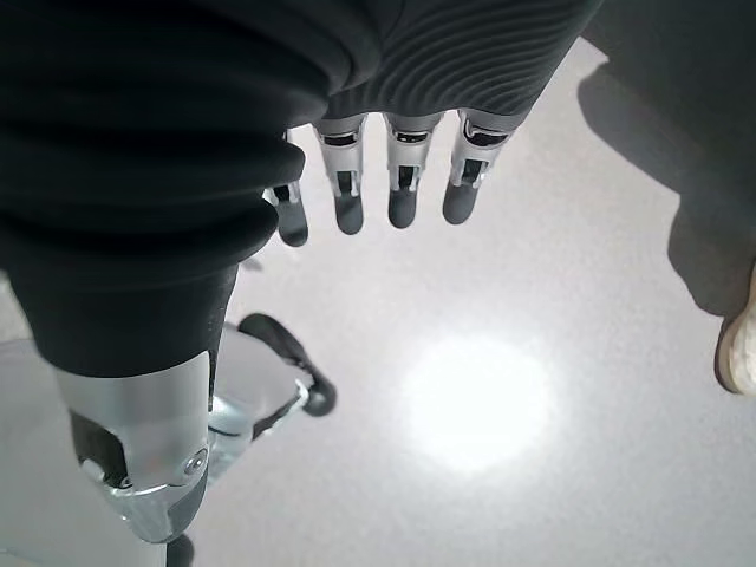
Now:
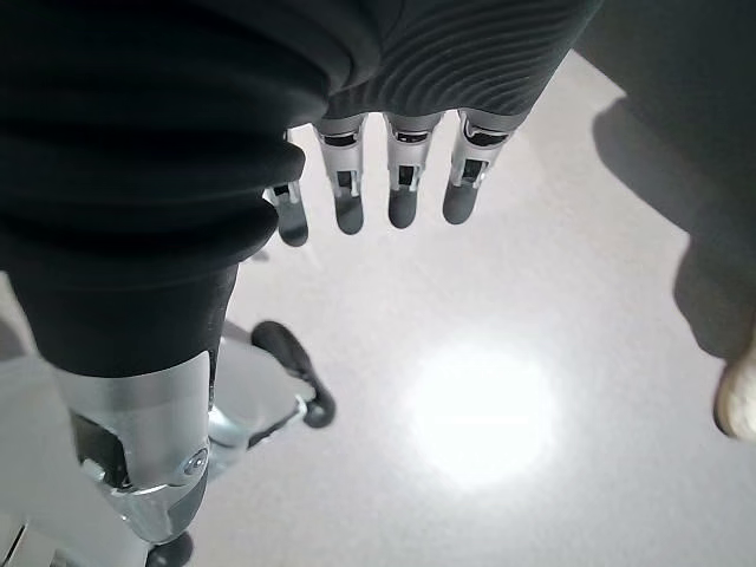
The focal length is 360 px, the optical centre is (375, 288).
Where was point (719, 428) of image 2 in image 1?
[722, 384]
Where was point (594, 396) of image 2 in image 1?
[597, 362]
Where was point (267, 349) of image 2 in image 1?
[260, 337]
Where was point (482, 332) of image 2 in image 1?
[480, 306]
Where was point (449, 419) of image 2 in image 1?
[453, 397]
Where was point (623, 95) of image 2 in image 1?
[605, 60]
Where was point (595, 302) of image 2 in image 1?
[592, 269]
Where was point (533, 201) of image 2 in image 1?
[522, 171]
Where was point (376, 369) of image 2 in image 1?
[374, 351]
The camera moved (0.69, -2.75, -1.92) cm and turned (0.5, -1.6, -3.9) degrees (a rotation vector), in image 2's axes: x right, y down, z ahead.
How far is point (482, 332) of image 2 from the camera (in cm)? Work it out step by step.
Same point in image 1: (480, 306)
Lens distortion: small
Without the rotation = (480, 306) rotated by (-0.5, 1.6, 3.9) degrees = (489, 317)
Disparity in y = 317 - 332 = -15 px
Pixels from centre = 317 - 288 = 29 px
Depth = (focal length * move down - pixels from centre * move ahead) / disparity = (360 * (-2.75) - 29 * (-1.92)) / (-15) = (-990 - (-55.68)) / (-15) = -934.32 / (-15) = 62.3 cm
